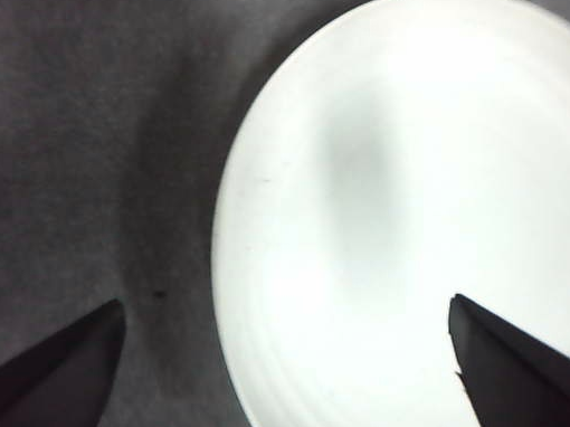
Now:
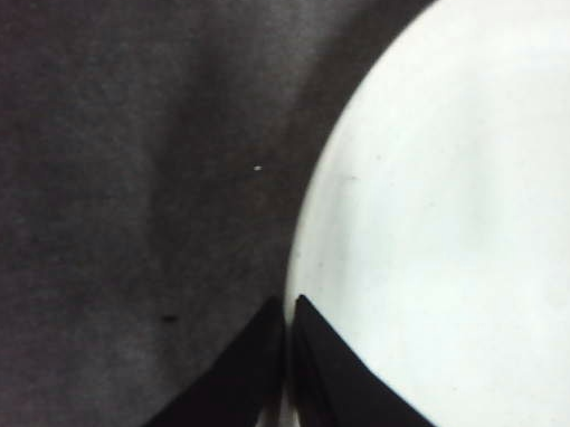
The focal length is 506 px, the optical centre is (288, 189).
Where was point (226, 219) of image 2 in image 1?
[203, 217]
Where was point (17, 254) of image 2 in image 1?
[43, 243]
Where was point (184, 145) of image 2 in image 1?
[171, 161]
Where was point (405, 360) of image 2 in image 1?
[347, 327]
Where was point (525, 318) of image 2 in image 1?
[446, 295]
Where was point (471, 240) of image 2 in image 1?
[398, 233]
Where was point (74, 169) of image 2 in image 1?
[87, 179]
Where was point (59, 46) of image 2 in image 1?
[77, 89]
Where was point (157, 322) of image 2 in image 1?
[149, 296]
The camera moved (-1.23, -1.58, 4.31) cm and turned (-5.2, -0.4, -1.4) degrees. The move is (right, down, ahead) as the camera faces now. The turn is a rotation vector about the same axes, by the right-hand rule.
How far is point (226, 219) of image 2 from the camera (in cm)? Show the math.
Match in image 1: (203, 217)
Lens distortion: small
With the camera's turn undone = (203, 217) rotated by (5.2, 0.4, 1.4) degrees = (207, 169)
Disparity in y = 169 - 219 = -50 px
Pixels from centre = 169 - 189 = -20 px
Depth = (focal length * move down - pixels from centre * move ahead) / disparity = (506 * (-1.58) - (-20) * 4.31) / (-50) = (-799.48 - (-86.2)) / (-50) = -713.28 / (-50) = 14.3 cm
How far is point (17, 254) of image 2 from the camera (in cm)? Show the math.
Match in image 1: (43, 243)
Lens distortion: small
With the camera's turn undone = (43, 243) rotated by (5.2, 0.4, 1.4) degrees = (48, 191)
Disparity in y = 191 - 254 = -63 px
Pixels from centre = 191 - 189 = 2 px
Depth = (focal length * move down - pixels from centre * move ahead) / disparity = (506 * (-1.58) - 2 * 4.31) / (-63) = (-799.48 - 8.62) / (-63) = -808.1 / (-63) = 12.8 cm
